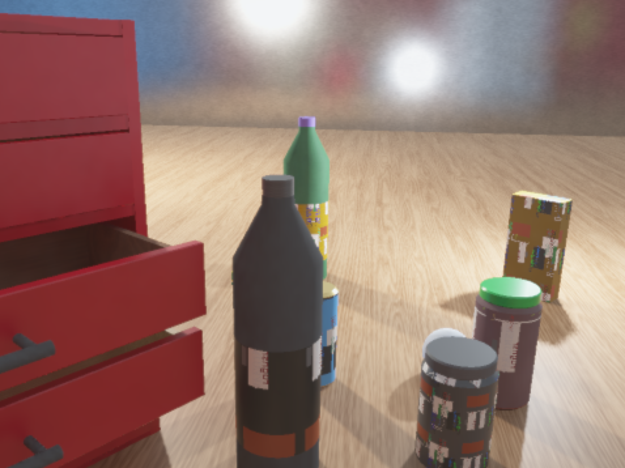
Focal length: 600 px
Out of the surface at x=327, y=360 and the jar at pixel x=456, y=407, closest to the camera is the jar at pixel x=456, y=407.
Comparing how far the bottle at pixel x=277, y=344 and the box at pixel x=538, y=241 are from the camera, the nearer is the bottle.
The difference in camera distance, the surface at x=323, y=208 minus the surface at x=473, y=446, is fifty-three centimetres.
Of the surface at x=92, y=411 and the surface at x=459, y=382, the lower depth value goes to the surface at x=92, y=411.
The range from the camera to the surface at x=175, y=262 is fifty-one centimetres.
